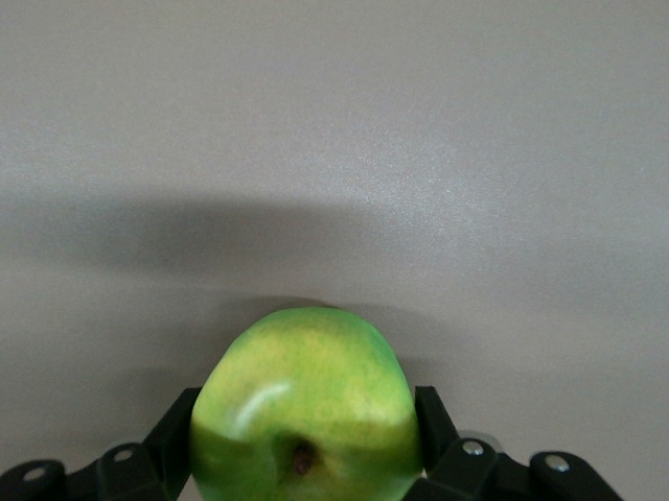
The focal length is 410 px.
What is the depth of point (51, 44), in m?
0.165
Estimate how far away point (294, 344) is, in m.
0.133
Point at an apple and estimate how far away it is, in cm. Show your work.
Pixel: (305, 412)
Opposite edges: (195, 403), (413, 403)
Span in the image = 413 − 195 = 218 px
True span ≈ 7.2 cm
Distance = focal length × true span ÷ span in the image = 410 × 7.2 ÷ 218 = 13.5 cm
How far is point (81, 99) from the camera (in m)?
0.167
